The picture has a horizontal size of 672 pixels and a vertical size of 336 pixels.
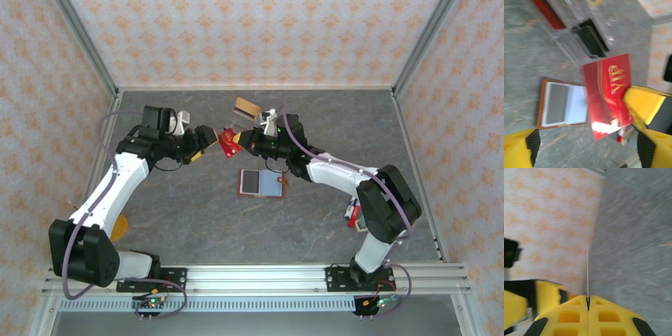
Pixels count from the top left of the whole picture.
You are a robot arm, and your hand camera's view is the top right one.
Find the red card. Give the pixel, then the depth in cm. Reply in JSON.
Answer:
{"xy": [607, 92], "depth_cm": 13.9}

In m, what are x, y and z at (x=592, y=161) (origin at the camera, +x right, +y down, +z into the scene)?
(0.014, 0.247, 0.437)

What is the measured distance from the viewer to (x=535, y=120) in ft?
0.930

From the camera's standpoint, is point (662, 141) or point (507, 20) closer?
point (662, 141)

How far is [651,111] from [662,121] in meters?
0.022

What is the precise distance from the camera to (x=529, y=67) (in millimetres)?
266

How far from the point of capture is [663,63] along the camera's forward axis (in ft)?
2.419

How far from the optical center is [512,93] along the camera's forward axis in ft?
0.807

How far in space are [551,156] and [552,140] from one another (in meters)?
0.039

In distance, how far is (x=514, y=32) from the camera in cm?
24.2

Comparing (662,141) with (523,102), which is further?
(523,102)

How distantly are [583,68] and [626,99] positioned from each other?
0.195 ft

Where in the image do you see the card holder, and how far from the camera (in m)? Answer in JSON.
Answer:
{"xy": [564, 105], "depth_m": 0.322}

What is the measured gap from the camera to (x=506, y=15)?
229 millimetres

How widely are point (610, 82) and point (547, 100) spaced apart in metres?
0.188

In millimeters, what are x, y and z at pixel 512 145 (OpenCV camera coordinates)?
(-37, 30, 67)

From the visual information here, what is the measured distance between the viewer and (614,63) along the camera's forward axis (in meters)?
0.135

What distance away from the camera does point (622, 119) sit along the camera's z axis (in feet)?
0.512
